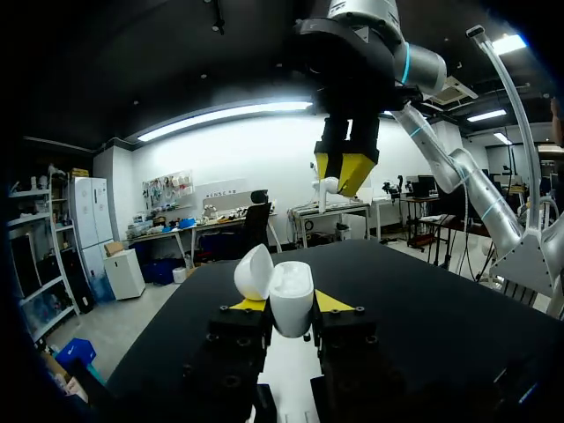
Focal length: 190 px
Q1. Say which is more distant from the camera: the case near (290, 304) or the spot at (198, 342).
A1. Of the case near (290, 304) and the spot at (198, 342), the one sitting further away is the spot at (198, 342).

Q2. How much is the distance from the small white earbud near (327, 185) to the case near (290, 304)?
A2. distance from the small white earbud near (327, 185) to the case near (290, 304) is roughly 0.11 metres

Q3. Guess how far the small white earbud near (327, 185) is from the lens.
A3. The distance from the camera to the small white earbud near (327, 185) is 0.15 metres.

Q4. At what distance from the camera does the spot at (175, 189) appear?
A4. The z-distance from the camera to the spot at (175, 189) is 2.78 metres.

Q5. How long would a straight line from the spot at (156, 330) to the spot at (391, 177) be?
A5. The segment joining the spot at (156, 330) and the spot at (391, 177) has a length of 3.89 metres.

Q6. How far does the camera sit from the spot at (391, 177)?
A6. The spot at (391, 177) sits 3.27 metres from the camera.

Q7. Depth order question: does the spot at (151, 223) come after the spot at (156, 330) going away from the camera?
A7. yep

